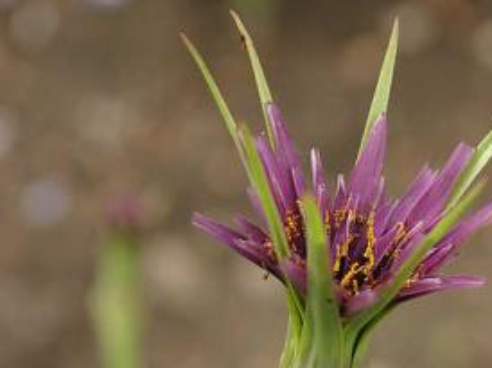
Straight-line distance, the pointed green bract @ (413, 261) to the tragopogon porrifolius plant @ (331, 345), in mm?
25 mm.

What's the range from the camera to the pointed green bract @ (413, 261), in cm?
29.5 cm.

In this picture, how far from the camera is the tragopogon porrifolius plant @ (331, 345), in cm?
31.5 cm.

